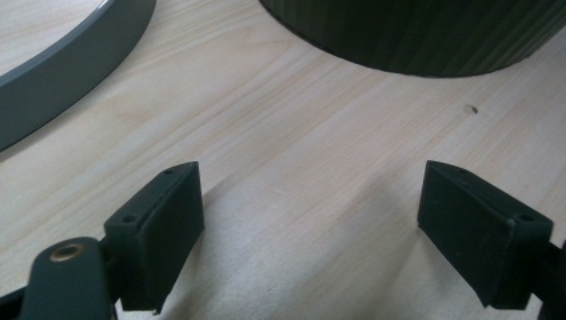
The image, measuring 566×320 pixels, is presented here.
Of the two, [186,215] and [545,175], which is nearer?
[186,215]

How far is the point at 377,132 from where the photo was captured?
0.413ft

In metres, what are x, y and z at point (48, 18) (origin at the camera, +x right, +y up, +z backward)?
(-0.124, 0.075, -0.152)

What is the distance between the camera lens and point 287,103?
131 millimetres

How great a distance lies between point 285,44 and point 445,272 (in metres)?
0.124

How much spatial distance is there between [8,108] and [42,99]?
0.011 metres

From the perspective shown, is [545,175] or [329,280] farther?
[545,175]

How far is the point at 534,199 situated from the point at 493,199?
0.070 m

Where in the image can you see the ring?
(66,63)

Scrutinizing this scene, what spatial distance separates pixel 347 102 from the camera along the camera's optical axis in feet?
0.437

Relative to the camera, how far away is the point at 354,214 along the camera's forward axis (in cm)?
10.7

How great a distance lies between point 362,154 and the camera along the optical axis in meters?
0.120

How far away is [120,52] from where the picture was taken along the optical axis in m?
0.135

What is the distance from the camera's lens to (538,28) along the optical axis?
0.125 m

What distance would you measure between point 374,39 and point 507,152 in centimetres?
7.6

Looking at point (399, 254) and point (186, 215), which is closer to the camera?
point (186, 215)

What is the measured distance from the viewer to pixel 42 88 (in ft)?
0.357

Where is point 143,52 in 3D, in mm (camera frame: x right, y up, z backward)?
(-69, 53, -142)
